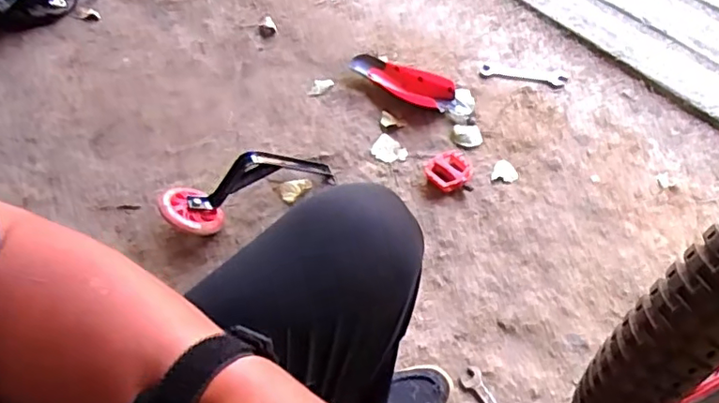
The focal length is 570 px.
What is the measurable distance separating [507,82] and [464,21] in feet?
0.690

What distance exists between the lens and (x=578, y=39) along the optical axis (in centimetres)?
115.4

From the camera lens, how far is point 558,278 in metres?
0.866

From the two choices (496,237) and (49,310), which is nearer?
(49,310)

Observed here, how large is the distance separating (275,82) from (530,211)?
614 mm

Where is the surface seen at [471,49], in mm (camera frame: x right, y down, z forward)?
(244, -325, 1192)

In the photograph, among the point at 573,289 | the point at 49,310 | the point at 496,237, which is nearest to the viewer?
the point at 49,310

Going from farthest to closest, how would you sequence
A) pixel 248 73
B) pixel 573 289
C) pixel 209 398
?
pixel 248 73 → pixel 573 289 → pixel 209 398

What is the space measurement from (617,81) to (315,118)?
2.010 feet

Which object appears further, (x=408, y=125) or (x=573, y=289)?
(x=408, y=125)

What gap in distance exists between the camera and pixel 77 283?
0.292m

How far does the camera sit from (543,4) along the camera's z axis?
1207 millimetres

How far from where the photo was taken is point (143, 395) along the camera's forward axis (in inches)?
10.29

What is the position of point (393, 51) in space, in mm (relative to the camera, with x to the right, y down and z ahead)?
(82, -329, 1249)

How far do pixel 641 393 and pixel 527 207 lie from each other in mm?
696

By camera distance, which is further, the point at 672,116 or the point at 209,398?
the point at 672,116

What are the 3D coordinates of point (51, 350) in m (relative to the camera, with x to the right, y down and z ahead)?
(-0.140, 0.069, 0.285)

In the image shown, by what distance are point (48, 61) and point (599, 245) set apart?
1.241 meters

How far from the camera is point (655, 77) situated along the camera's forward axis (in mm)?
1065

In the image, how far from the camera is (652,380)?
11.47 inches

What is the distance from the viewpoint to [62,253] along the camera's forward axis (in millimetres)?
302

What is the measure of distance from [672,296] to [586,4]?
110.8 centimetres

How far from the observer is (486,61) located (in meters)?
1.168
